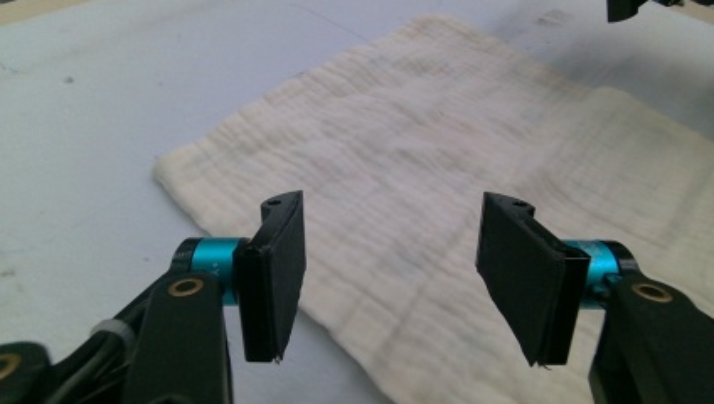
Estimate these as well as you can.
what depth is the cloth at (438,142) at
roughly 24.3 cm
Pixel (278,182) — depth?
roughly 20.9 cm
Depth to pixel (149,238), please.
roughly 18.0 cm
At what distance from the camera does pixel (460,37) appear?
roughly 33.2 cm
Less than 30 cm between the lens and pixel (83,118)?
yep
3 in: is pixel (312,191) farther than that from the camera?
yep
